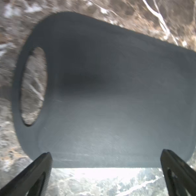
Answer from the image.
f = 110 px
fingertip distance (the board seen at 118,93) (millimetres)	100
